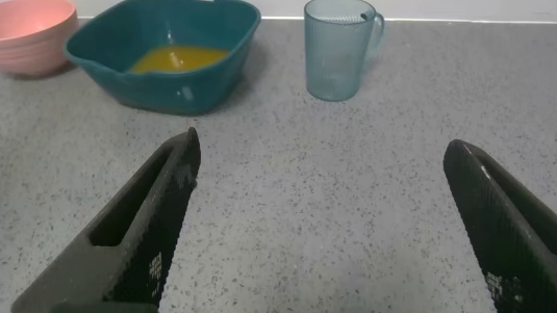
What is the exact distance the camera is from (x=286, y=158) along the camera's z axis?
37.4cm

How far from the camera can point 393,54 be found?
21.13 inches

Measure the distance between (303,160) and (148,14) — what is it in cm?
33.9

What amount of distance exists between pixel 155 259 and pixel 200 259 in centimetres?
21.6

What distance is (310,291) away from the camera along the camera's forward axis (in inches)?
10.48

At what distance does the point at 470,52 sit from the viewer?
541mm

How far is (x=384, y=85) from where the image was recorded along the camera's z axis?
47.3 cm

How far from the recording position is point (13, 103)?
0.463m

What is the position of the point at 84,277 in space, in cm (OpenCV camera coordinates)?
(-3.9, 2.4, 6.9)

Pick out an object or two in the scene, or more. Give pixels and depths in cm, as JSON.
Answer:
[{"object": "basin", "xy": [108, 54], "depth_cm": 46.5}, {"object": "cup", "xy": [339, 48], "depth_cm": 38.8}]

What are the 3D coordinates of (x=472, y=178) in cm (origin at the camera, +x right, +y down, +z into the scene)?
(6.0, 0.7, 10.2)

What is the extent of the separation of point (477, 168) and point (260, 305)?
0.209m

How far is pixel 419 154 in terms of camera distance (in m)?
0.374

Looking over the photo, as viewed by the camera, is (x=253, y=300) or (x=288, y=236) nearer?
(x=253, y=300)

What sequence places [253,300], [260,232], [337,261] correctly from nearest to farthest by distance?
1. [253,300]
2. [337,261]
3. [260,232]

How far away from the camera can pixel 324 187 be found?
343 mm

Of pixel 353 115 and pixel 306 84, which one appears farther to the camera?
pixel 306 84

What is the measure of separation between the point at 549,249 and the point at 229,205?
0.913 ft
